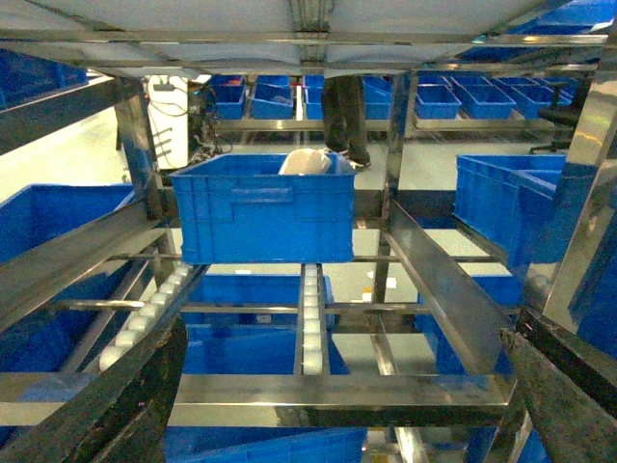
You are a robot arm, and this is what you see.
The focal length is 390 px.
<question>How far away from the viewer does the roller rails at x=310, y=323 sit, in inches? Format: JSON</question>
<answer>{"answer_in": 21.1}</answer>
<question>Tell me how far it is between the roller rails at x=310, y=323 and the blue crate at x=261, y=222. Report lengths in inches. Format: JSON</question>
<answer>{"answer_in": 8.7}</answer>
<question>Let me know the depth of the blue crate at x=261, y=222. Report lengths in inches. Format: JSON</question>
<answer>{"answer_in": 26.7}</answer>
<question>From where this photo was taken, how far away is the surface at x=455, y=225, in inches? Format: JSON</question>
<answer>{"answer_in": 42.8}</answer>
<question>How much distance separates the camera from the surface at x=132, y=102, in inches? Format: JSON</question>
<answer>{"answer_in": 36.4}</answer>
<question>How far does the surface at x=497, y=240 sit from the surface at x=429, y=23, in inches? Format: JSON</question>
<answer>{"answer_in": 20.1}</answer>
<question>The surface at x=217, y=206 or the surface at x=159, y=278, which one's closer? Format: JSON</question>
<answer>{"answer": "surface at x=217, y=206"}</answer>
